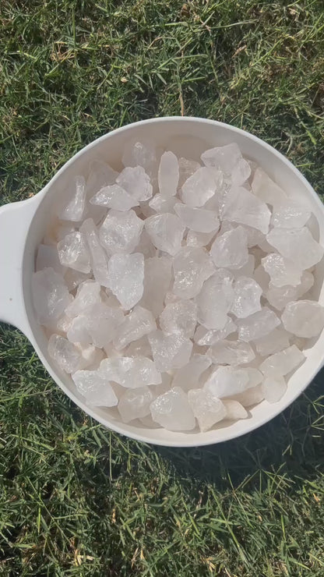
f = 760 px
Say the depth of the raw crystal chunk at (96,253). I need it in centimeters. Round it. 45 cm.
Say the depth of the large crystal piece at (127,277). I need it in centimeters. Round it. 43 cm.
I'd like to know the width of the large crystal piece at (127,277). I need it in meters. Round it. 0.02 m.
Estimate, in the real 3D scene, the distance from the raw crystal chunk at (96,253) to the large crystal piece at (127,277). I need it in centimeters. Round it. 3 cm.
